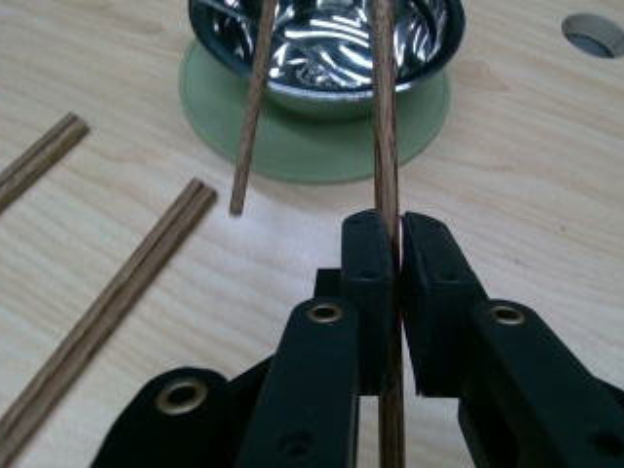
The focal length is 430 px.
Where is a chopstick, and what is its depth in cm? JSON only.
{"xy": [22, 420], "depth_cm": 15.6}
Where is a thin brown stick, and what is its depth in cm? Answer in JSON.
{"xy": [22, 172], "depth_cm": 20.4}
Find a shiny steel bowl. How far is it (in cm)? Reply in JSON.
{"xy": [320, 49], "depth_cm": 25.0}
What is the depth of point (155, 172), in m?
0.217
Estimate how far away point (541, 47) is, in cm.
29.3
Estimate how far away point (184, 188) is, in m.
0.214
